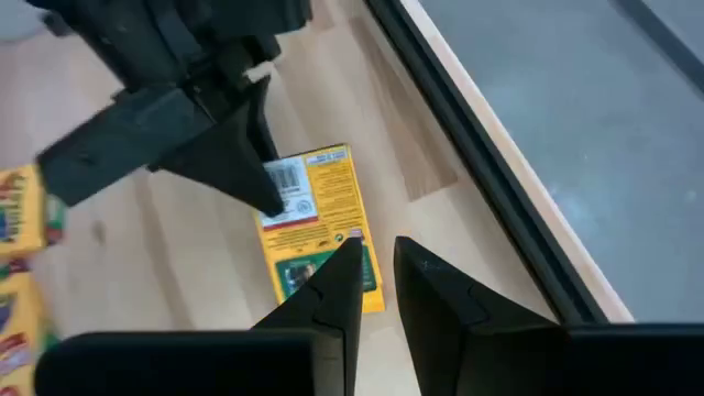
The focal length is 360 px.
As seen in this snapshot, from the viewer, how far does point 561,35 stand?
4.036ft

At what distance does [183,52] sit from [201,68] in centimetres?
1.5

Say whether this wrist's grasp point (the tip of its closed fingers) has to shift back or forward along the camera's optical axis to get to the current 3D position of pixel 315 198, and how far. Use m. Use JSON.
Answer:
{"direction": "forward", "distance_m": 0.117}

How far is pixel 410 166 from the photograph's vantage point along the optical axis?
0.269 m

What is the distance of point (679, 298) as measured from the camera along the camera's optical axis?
963mm

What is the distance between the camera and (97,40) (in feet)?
0.528

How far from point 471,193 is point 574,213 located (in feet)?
3.214

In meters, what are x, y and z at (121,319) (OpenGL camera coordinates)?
(-0.165, -0.089, -0.256)

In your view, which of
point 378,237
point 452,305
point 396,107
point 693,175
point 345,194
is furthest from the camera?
point 693,175

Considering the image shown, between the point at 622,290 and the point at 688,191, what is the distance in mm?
371

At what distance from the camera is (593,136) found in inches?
43.90

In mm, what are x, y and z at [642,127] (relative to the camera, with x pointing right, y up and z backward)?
(918, 215, -1111)

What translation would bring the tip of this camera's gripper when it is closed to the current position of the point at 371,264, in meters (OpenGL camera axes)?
(0.003, -0.026, -0.123)

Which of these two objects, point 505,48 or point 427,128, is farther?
point 505,48

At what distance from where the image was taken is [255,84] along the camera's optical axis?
8.54 inches

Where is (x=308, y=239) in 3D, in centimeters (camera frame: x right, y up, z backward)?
(-2.7, -2.8, -23.2)

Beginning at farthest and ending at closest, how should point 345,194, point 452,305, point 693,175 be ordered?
point 693,175 > point 345,194 > point 452,305

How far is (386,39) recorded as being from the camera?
0.306 metres

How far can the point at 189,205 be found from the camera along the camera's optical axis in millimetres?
278

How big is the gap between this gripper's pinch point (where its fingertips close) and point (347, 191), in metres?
0.119

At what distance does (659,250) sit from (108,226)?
1.293m

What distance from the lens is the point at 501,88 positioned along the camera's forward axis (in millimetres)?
1190

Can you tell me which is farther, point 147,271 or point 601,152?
point 601,152

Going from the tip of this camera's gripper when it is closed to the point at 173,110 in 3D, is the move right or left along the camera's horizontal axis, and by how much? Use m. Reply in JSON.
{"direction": "left", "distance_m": 0.077}

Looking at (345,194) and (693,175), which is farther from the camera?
(693,175)

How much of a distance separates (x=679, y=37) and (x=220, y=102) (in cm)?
155.0

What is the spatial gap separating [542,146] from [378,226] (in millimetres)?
1054
